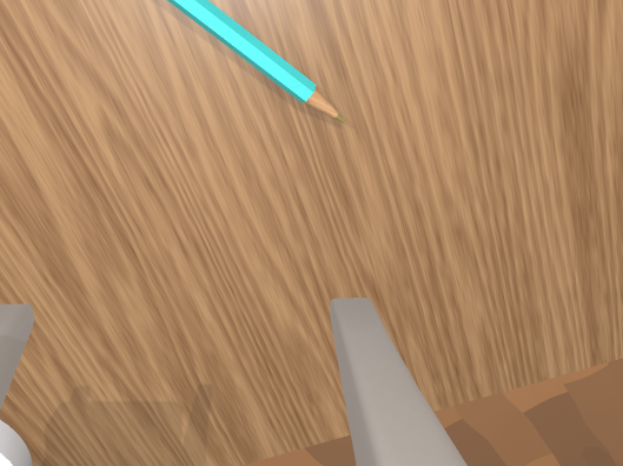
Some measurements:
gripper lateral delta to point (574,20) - right: 135 mm
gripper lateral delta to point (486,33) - right: 102 mm
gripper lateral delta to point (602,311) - right: 186 mm
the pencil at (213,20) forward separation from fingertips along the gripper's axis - 157 mm
